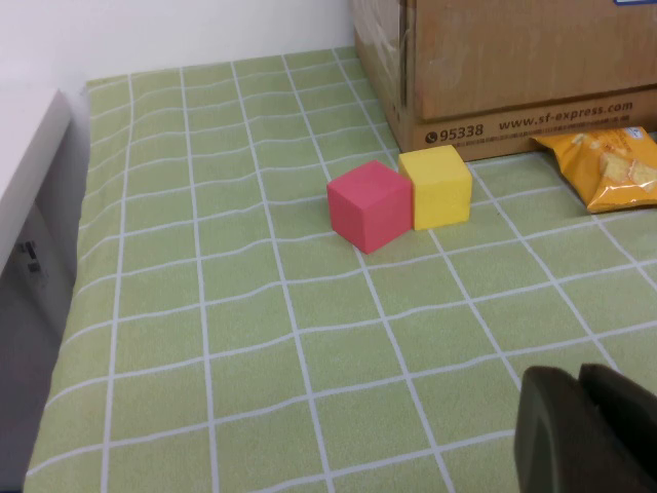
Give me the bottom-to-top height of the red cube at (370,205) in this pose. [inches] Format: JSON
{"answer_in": 1.4}
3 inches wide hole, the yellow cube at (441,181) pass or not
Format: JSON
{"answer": true}
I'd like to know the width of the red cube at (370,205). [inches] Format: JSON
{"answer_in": 2.2}
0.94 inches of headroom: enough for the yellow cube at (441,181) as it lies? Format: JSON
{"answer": false}
